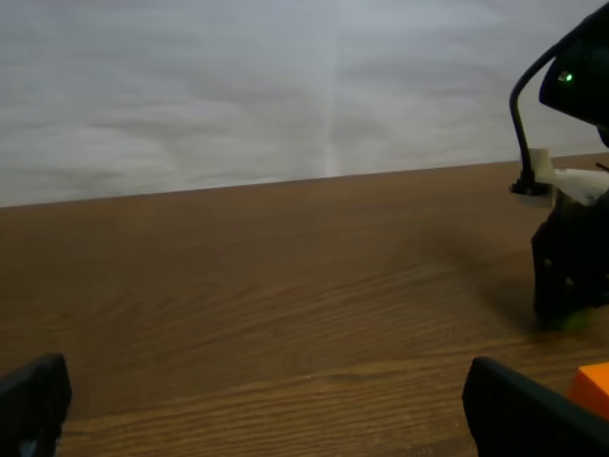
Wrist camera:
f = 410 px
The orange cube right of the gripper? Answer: Yes
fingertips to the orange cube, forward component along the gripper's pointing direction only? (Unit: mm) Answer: 97 millimetres in the pointing direction.
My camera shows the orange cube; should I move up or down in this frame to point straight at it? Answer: Down, in the image.
